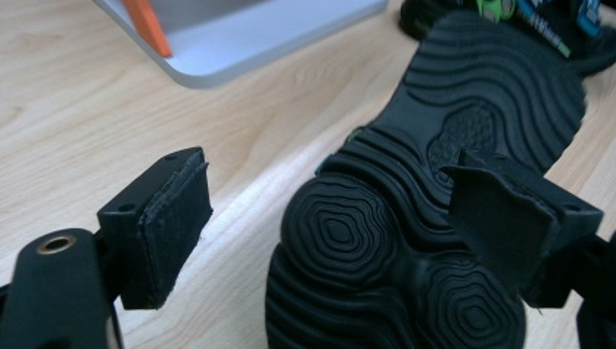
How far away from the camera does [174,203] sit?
0.261 feet

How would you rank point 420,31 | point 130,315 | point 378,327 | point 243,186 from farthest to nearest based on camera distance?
1. point 420,31
2. point 243,186
3. point 130,315
4. point 378,327

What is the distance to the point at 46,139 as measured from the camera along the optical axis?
0.612 feet

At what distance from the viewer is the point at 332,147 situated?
0.212 metres

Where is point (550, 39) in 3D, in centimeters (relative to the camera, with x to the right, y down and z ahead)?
(19.6, -10.9, 25.6)

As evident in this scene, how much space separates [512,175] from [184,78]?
0.207 meters

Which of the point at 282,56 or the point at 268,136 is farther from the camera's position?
the point at 282,56

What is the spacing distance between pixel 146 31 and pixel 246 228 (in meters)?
0.157

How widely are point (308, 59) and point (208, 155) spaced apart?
0.406ft

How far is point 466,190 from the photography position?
0.091 meters

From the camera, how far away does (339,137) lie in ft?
0.715

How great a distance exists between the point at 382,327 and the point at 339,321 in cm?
1.6

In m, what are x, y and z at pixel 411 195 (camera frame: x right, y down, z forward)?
(0.037, 0.007, 0.114)

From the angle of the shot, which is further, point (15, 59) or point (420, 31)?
point (420, 31)

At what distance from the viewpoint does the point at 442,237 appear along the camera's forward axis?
106mm

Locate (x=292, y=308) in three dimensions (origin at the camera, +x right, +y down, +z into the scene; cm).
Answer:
(-0.6, 4.9, 11.7)

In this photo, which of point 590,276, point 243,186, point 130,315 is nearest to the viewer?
point 590,276

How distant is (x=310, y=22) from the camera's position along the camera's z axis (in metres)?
0.278

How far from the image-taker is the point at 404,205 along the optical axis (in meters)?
0.117

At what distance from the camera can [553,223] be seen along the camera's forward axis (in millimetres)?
66

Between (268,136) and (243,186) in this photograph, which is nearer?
(243,186)

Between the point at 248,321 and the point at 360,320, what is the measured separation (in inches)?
2.24

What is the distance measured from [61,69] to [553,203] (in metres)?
0.282
